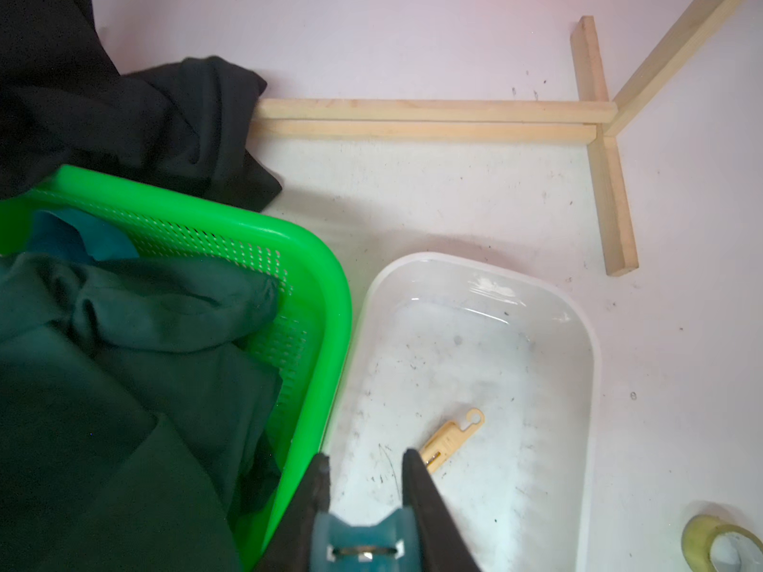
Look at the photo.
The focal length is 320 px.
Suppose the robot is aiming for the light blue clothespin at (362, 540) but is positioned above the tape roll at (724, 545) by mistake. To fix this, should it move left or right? left
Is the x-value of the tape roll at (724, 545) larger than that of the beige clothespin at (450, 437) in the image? yes
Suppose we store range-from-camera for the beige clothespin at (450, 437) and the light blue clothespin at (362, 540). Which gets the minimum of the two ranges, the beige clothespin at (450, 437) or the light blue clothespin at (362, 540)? the light blue clothespin
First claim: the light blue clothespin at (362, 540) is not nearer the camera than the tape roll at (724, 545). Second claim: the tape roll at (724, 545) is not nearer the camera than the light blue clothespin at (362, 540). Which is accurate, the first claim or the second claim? the second claim
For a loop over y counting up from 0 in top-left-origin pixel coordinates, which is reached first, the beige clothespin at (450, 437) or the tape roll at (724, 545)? the beige clothespin
